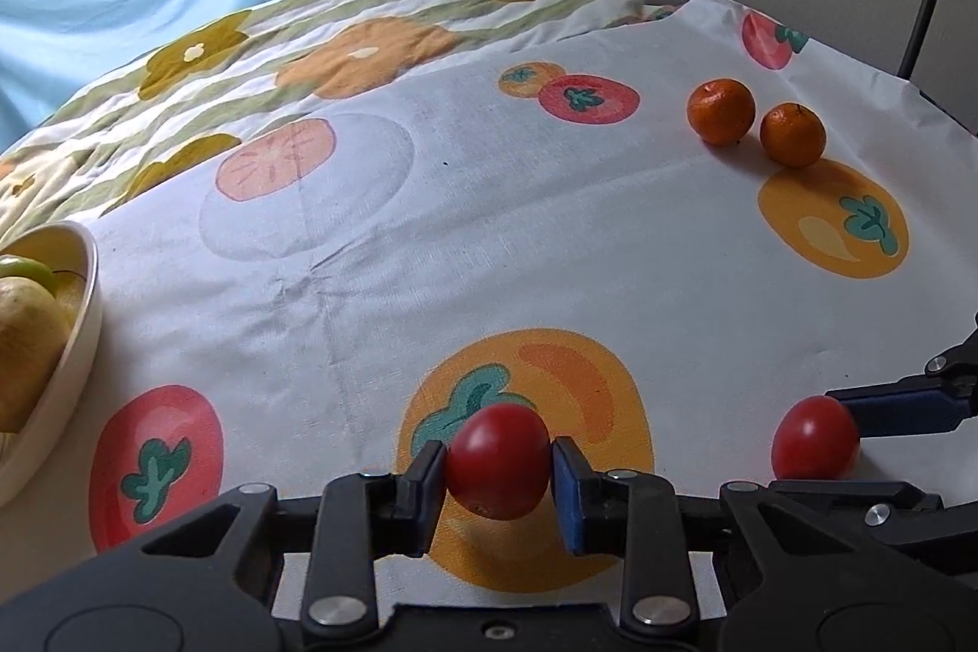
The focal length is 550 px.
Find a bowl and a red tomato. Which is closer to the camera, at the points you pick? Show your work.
Bowl: at (69, 248), depth ≈ 24.9 cm
Red tomato: at (499, 457), depth ≈ 14.6 cm
Comparison: 14.6 < 24.9
Closer: red tomato
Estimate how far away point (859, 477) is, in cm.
15.8
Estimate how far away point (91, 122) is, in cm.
84.6
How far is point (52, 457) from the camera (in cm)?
19.3
